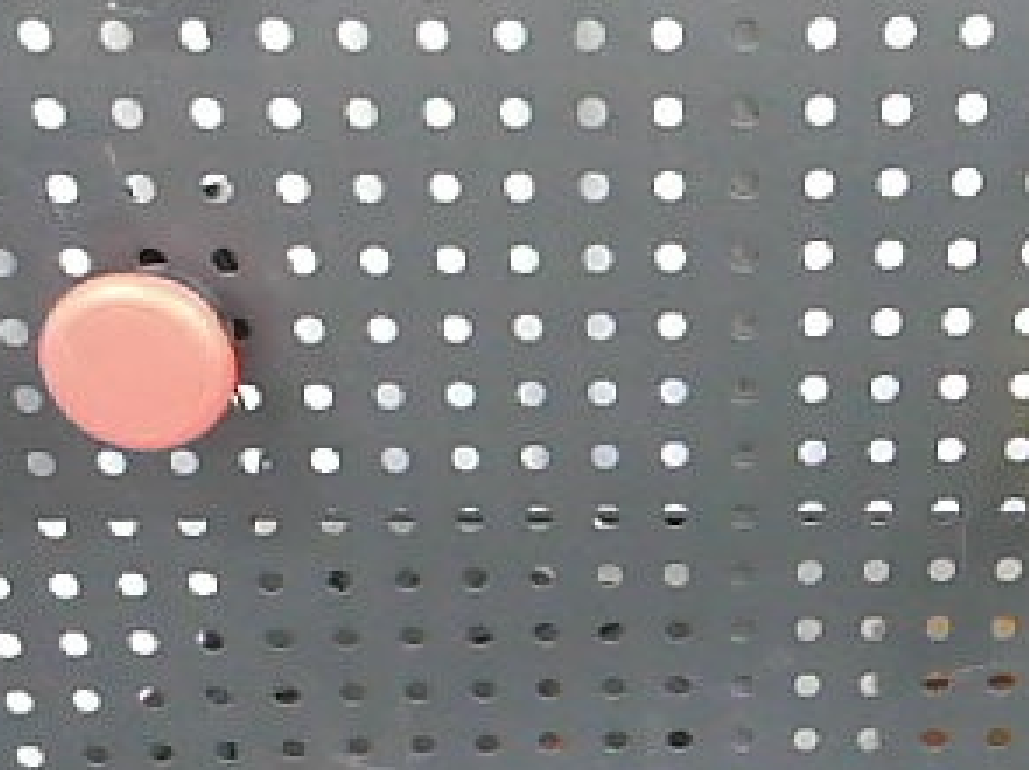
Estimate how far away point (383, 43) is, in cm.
34.9
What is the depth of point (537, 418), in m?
0.388
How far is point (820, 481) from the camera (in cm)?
39.8
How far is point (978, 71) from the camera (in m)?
0.356
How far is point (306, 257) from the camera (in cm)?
36.8
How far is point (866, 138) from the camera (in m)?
0.361
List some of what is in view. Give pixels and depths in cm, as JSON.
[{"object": "black perforated pegboard panel", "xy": [670, 187], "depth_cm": 36.5}]
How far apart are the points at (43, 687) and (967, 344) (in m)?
0.234
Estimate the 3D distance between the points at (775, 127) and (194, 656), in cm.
18.6
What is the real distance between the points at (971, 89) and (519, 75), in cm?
9.3
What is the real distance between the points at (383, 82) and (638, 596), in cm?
13.2
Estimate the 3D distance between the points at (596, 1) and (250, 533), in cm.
14.5
